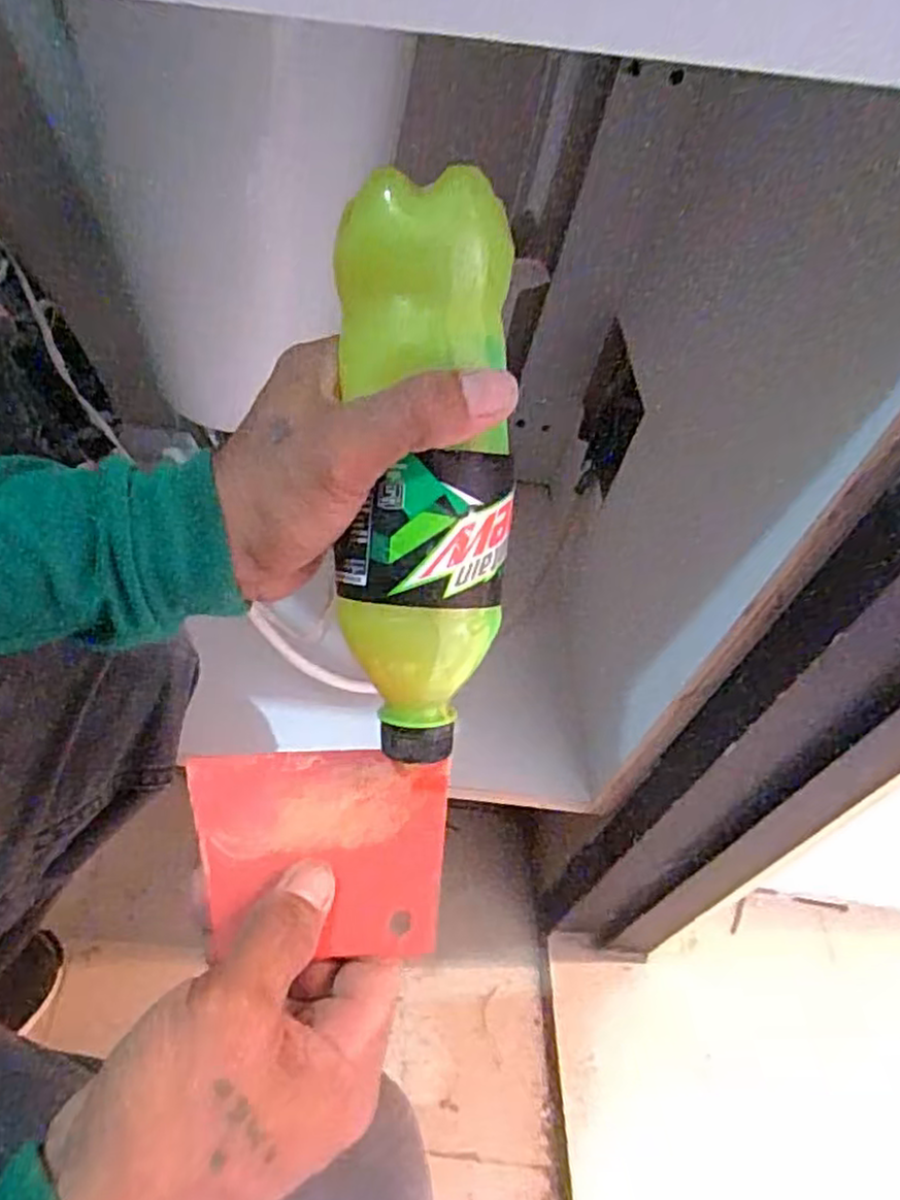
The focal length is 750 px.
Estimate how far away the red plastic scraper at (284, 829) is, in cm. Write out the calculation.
Opposite edges: (198, 854), (444, 854)
Real size ~ 10.0 cm
Size in pixels = 444 - 198 = 246 px
Distance from the camera = focal length * real size / size in pixels = 750 * 10.0 / 246 = 30.5 cm
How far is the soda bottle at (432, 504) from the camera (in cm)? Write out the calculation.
Opposite edges: (420, 187), (420, 765)
Real size ~ 21.6 cm
Size in pixels = 765 - 187 = 578 px
Distance from the camera = focal length * real size / size in pixels = 750 * 21.6 / 578 = 28.0 cm
